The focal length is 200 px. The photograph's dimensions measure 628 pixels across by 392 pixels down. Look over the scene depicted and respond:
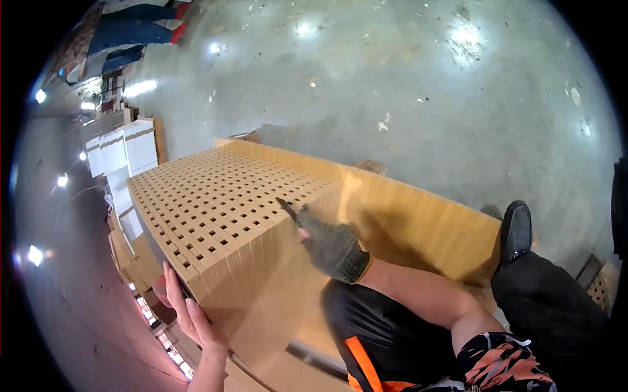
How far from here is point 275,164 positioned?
21.87 inches

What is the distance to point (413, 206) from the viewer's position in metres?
0.427

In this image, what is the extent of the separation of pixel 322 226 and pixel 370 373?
29.3 centimetres

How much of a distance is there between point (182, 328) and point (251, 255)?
163 millimetres

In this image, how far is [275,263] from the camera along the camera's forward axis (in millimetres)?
352

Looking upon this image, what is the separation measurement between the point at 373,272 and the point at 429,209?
0.218m

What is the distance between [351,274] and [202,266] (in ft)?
0.712

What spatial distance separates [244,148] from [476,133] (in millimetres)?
732

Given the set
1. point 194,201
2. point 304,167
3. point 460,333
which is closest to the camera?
point 460,333

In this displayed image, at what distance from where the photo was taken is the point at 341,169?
484 mm

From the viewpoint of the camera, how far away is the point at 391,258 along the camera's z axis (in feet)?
1.700

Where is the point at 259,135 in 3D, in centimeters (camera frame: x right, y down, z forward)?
(-25.8, -30.0, 76.1)

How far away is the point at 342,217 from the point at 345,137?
24.6 centimetres

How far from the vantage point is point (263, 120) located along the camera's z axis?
73.2 cm

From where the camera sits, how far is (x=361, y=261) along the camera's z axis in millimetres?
309

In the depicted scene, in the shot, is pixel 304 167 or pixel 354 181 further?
pixel 304 167

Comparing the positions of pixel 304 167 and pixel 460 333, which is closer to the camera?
pixel 460 333

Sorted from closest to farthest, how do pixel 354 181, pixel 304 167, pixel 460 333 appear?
pixel 460 333 → pixel 354 181 → pixel 304 167

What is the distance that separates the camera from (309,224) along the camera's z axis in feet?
1.025

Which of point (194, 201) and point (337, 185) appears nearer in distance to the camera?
point (194, 201)

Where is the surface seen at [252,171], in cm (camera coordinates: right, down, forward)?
(-17.6, -9.3, 48.6)

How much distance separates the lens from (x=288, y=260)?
0.394 m

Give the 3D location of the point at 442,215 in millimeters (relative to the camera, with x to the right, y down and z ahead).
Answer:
(272, 16, 394)
